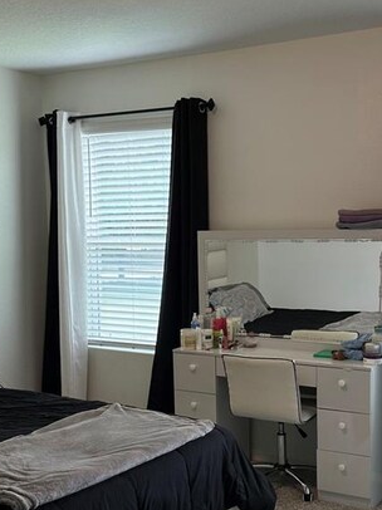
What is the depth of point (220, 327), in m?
4.836
